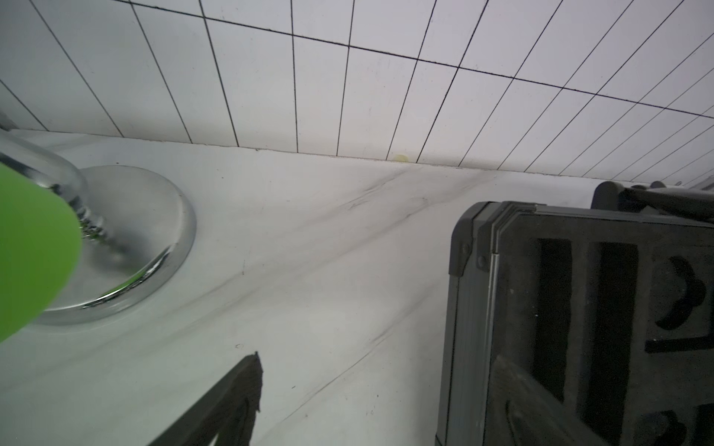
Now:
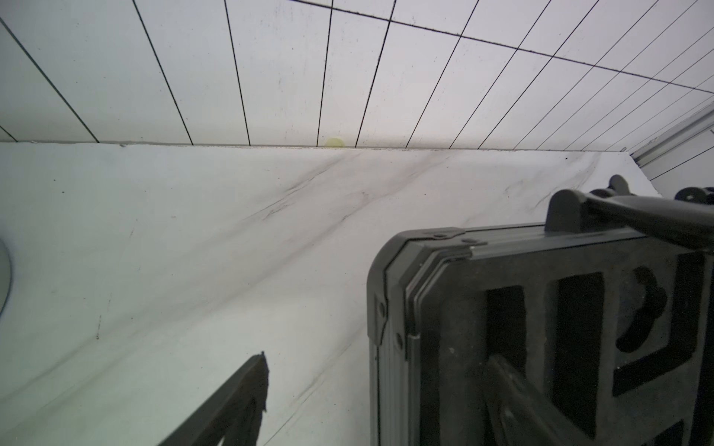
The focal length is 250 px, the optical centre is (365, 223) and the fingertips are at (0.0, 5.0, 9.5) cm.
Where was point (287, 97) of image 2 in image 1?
[372, 121]
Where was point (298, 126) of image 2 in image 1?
[375, 144]
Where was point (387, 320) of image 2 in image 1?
[471, 254]
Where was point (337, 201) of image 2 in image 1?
[402, 202]
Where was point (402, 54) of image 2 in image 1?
[464, 92]
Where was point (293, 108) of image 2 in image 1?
[375, 130]
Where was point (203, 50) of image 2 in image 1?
[325, 87]
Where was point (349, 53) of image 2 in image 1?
[424, 90]
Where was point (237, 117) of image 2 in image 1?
[333, 135]
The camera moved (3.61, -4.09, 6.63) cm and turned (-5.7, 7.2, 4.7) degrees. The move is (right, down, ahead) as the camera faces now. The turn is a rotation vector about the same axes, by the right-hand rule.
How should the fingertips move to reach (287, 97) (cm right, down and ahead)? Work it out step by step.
In image 1: (372, 121)
Lens distortion: small
Corrected for the turn = (372, 121) rotated by (5.7, -7.2, -4.7) degrees = (330, 91)
Disparity in x = 330 - 287 = 43 px
Pixels from centre = 330 - 365 = -35 px
Depth = (focal length × move right - pixels from centre × move ahead) / disparity = (250 × 3.61 - (-35) × 6.63) / 43 = (902.5 - (-232.05)) / 43 = 1134.55 / 43 = 26.4 cm
Right of the camera ≈ -8.2 cm
Down from the camera ≈ -12.4 cm
From the fingertips = (right, down, depth) - fingertips = (-8.2, -12.4, 26.4) - (0.0, 5.0, 9.5) = (-8.2, -17.4, 16.9) cm
Would closing now pinch that exact spot? no
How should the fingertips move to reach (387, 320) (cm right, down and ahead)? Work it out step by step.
In image 1: (471, 254)
Lens distortion: small
Corrected for the turn = (471, 254) rotated by (5.7, -7.2, -4.7) degrees = (436, 221)
Disparity in y = 221 - 320 = -99 px
Pixels from centre = 221 - 223 = -2 px
Depth = (focal length × move down - pixels from centre × move ahead) / disparity = (250 × (-4.09) - (-2) × 6.63) / (-99) = (-1022.5 - (-13.26)) / (-99) = -1009.24 / (-99) = 10.2 cm
Right of the camera ≈ 0.9 cm
Down from the camera ≈ 3.7 cm
From the fingertips = (right, down, depth) - fingertips = (0.9, 3.7, 10.2) - (0.0, 5.0, 9.5) = (0.9, -1.3, 0.7) cm
Would closing now pinch that exact spot? maybe
